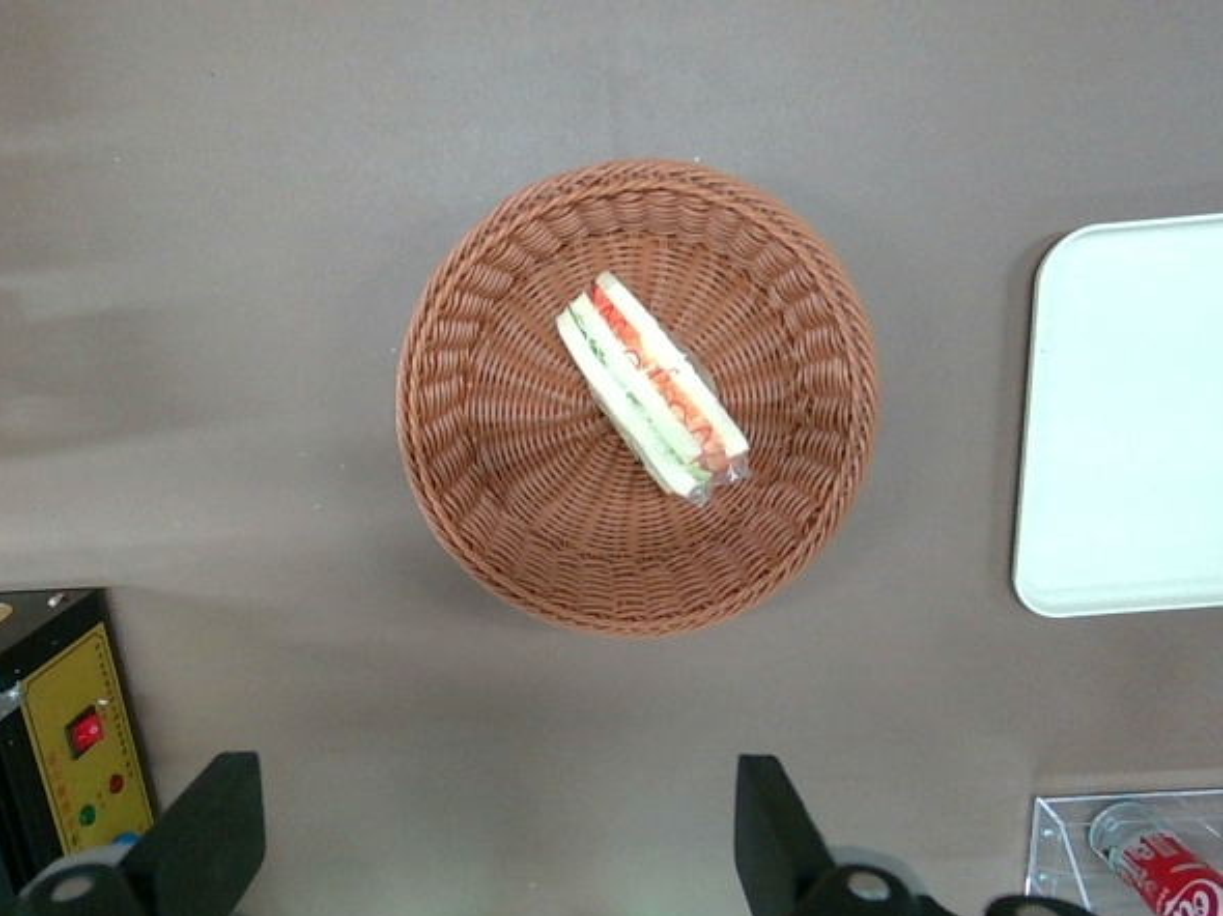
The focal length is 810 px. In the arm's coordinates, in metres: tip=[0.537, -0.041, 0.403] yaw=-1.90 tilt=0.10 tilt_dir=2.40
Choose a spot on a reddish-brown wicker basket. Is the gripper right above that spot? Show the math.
Reddish-brown wicker basket: at (477, 500)
Going straight down, the gripper lands at: (566, 440)
Gap right in the image ≈ -0.059 m
Gap up in the image ≈ -0.040 m
Image right, in the arm's axes = (cos(yaw), sin(yaw)) = (cos(-1.90), sin(-1.90)) = (-0.323, -0.946)
Image up, in the arm's axes = (-sin(yaw), cos(yaw)) = (0.946, -0.323)
Move = gap right · image right + gap up · image up = -0.059 · (-0.323, -0.946) + (-0.040) · (0.946, -0.323) = (-0.019, 0.069) m
Target = tip + move = (0.537, -0.041) + (-0.019, 0.069) = (0.518, 0.028) m
Distance to move = √((-0.019)² + 0.069²) = 0.072 m
Lined up (within 0.02 m)? 0.072 ≥ 0.02, so no
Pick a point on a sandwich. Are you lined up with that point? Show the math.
Sandwich: at (649, 386)
Going straight down, the gripper lands at: (566, 440)
Gap right in the image ≈ 0.050 m
Gap up in the image ≈ 0.043 m
Image right, in the arm's axes = (cos(yaw), sin(yaw)) = (cos(-1.90), sin(-1.90)) = (-0.323, -0.946)
Image up, in the arm's axes = (-sin(yaw), cos(yaw)) = (0.946, -0.323)
Move = gap right · image right + gap up · image up = 0.050 · (-0.323, -0.946) + 0.043 · (0.946, -0.323) = (0.025, -0.061) m
Target = tip + move = (0.537, -0.041) + (0.025, -0.061) = (0.562, -0.102) m
Distance to move = √(0.025² + (-0.061)²) = 0.066 m
Lined up (within 0.02 m)? 0.066 ≥ 0.02, so no
